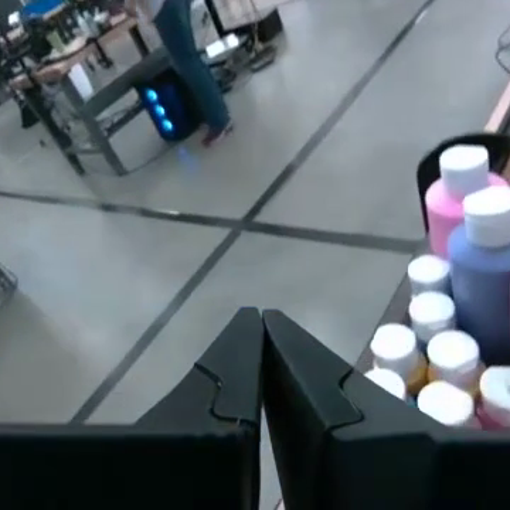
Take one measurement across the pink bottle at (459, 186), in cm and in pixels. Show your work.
Physical span ≈ 5.8 cm
Edges: (427, 225), (488, 152)
Span in the image = √((488 - 427)² + (225 - 152)²) = 95 px
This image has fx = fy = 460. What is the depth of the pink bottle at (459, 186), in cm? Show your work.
Depth = focal length · physical span / span in the image = 460 · 5.8 / 95 = 28.1 cm
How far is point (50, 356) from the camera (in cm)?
211.7
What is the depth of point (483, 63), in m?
2.509
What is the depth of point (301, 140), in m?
2.700
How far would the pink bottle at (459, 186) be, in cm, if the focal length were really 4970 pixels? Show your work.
Depth = focal length · physical span / span in the image = 4970 · 5.8 / 95 = 303.4 cm
